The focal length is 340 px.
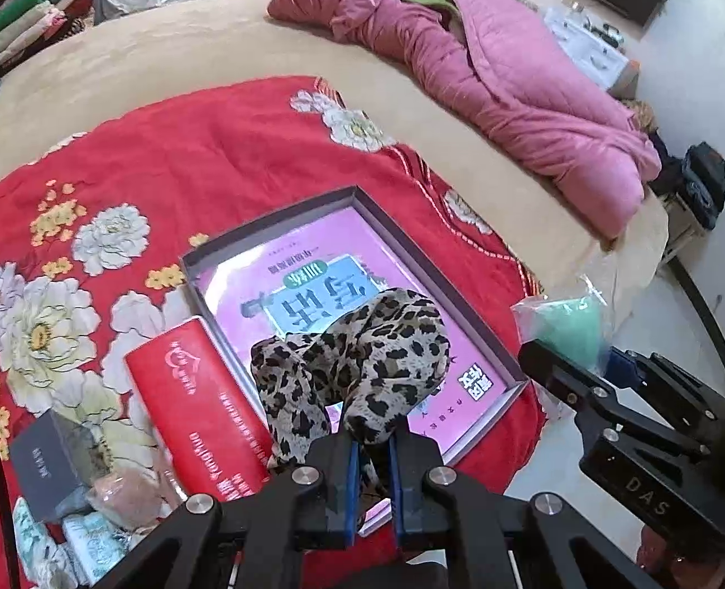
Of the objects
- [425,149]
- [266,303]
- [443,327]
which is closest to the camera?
[443,327]

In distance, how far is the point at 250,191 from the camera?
409 millimetres

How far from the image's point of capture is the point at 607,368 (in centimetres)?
15.6

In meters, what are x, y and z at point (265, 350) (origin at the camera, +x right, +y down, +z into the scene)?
(-0.039, 0.022, 0.133)

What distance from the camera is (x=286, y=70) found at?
0.624 metres

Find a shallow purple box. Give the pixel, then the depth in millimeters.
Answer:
[484,346], 349 millimeters

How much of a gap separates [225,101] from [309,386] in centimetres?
55.7

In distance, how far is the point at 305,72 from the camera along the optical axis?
630mm

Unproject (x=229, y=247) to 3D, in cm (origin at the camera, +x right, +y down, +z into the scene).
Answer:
(-14.0, -5.1, 34.2)

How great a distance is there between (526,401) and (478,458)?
89mm

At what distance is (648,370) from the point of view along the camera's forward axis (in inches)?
5.51

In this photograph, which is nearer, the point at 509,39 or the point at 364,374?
the point at 364,374

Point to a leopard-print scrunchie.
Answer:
[356, 365]

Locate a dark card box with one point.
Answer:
(46, 462)

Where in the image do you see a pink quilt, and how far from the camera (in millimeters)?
[501, 92], 576 millimeters

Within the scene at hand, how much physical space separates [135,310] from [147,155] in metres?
0.264

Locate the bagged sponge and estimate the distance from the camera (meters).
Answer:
[566,323], 0.144 meters

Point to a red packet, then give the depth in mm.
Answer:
[200,405], 196 mm

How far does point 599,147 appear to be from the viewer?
1.620 feet

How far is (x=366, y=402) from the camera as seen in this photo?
0.329 feet

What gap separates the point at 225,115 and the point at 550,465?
3.718 ft

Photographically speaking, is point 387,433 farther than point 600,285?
No

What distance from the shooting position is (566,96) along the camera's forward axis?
1.924ft
